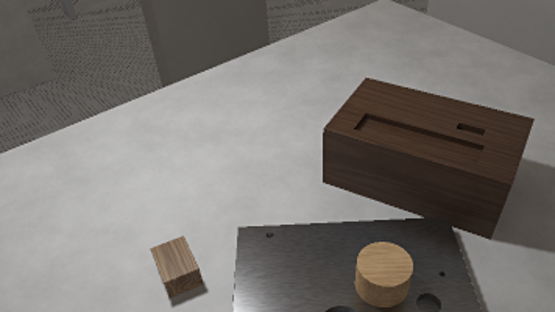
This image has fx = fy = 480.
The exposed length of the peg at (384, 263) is 31 mm.
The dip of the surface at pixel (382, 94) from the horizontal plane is 0°.
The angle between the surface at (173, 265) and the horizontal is 0°.
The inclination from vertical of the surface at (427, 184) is 0°.
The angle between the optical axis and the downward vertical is 51°.
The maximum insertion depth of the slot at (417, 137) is 7 mm.
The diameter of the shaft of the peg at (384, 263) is 48 mm.
